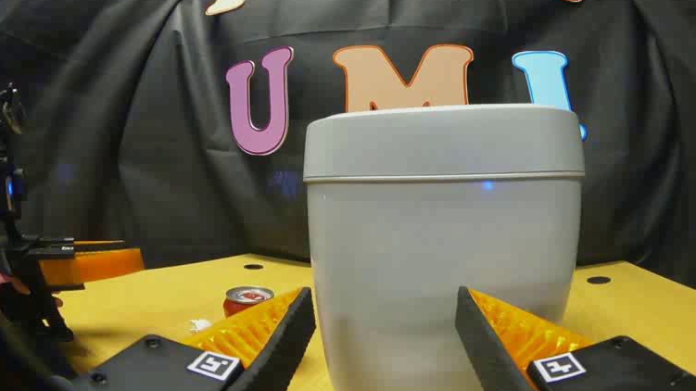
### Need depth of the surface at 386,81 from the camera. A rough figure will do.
0.64 m

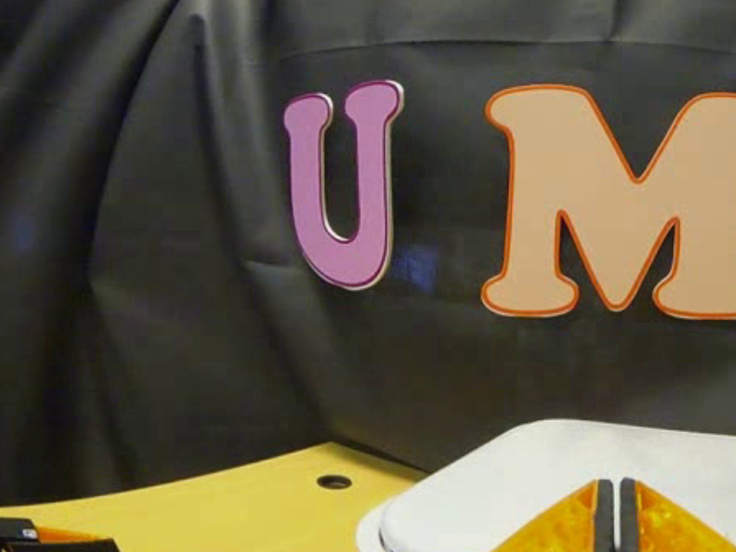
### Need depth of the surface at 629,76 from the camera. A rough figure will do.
0.50 m

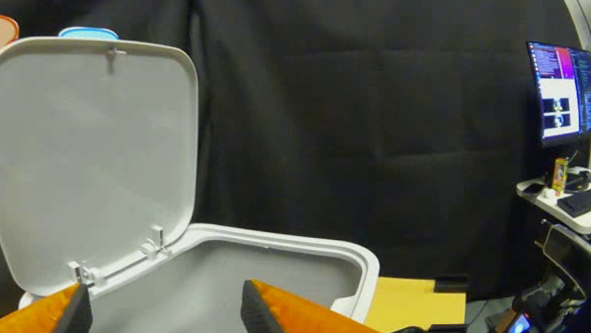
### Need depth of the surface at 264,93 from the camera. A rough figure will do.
0.85 m

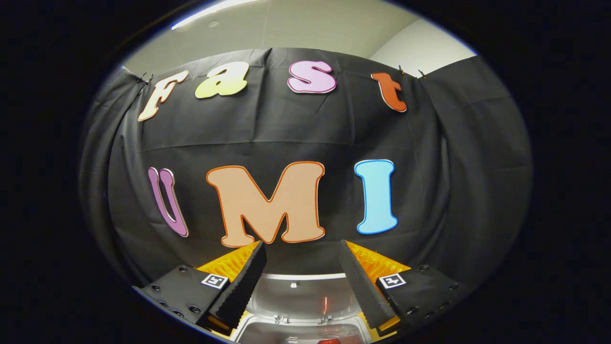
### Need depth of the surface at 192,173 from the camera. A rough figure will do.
0.38 m

